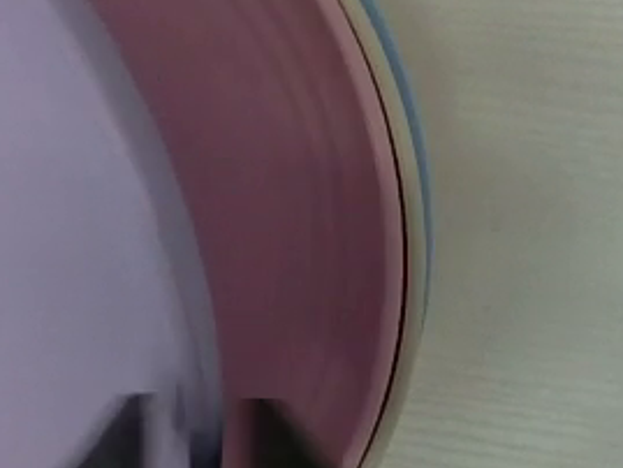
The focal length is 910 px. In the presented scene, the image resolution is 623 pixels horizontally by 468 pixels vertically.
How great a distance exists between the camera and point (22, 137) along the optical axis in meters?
0.144

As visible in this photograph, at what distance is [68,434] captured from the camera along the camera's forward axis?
15.8 cm

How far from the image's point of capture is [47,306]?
15.1 centimetres

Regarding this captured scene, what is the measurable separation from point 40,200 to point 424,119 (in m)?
0.116

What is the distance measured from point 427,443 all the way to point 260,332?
0.079 meters

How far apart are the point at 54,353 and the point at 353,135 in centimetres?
7.0

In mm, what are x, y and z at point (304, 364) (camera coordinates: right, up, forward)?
(-2, -27, 190)

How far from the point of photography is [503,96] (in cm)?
23.0

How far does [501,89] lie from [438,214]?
34 millimetres

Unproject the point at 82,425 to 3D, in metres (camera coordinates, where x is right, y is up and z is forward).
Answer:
(-0.041, -0.034, 0.156)

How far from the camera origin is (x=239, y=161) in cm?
18.9

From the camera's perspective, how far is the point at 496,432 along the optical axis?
9.67 inches

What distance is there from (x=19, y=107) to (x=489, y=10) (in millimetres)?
127

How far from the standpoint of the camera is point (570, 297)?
0.776 feet

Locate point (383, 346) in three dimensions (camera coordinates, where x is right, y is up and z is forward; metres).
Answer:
(0.014, -0.022, 0.183)

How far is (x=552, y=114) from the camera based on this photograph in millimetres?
229

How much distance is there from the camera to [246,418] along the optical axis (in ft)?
0.425
